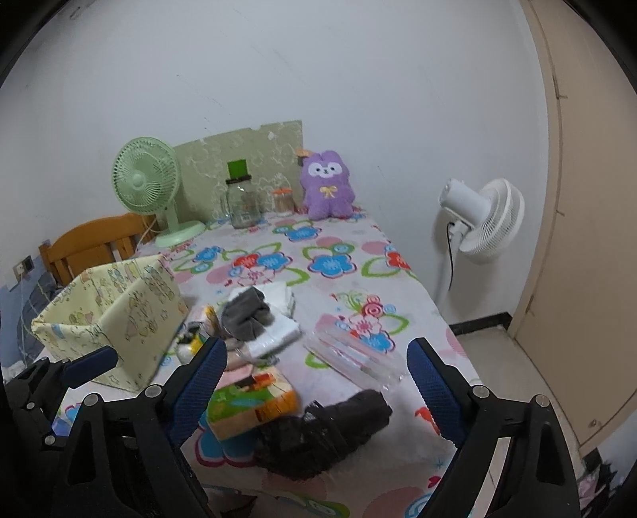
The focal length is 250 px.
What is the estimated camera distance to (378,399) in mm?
160

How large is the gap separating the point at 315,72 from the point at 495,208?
0.665 metres

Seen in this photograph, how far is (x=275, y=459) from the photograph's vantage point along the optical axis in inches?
5.05

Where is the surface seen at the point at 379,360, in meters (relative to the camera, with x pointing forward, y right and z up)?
(0.221, 0.061, -0.084)

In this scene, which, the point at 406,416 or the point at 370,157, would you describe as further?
the point at 370,157

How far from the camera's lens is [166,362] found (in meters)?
0.243

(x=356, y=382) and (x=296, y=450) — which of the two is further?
(x=356, y=382)

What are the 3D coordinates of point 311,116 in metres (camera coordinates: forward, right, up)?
(0.633, -0.014, 0.470)

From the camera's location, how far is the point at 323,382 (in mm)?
215

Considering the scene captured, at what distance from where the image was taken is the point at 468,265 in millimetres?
909

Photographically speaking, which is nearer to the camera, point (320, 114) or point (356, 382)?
point (356, 382)

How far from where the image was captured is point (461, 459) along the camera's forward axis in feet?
0.126

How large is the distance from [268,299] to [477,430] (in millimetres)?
270

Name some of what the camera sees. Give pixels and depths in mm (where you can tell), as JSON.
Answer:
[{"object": "black crumpled bag", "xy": [322, 426], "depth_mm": 137}, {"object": "grey sock", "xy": [249, 313], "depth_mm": 237}, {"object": "white floor fan", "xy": [483, 221], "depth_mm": 588}, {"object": "purple plush", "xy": [327, 185], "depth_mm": 618}, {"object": "green-orange tissue pack", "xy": [252, 403], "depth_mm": 159}, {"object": "clear plastic packet", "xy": [352, 352]}]

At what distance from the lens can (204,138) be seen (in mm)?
640

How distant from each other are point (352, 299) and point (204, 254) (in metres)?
0.375

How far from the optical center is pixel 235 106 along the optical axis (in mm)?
599

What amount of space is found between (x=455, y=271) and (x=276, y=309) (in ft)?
2.951
